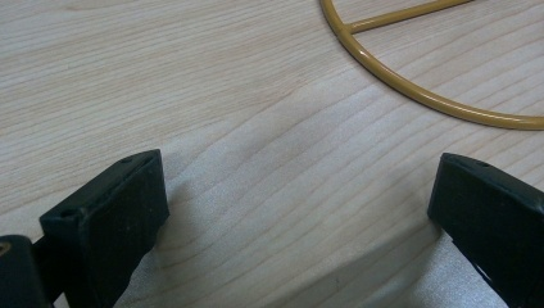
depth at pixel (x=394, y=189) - 10.2 cm
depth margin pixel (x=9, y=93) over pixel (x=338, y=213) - 2.2 cm
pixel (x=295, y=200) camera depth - 10.0 cm
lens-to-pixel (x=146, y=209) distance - 7.3 cm
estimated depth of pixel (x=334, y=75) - 12.4 cm
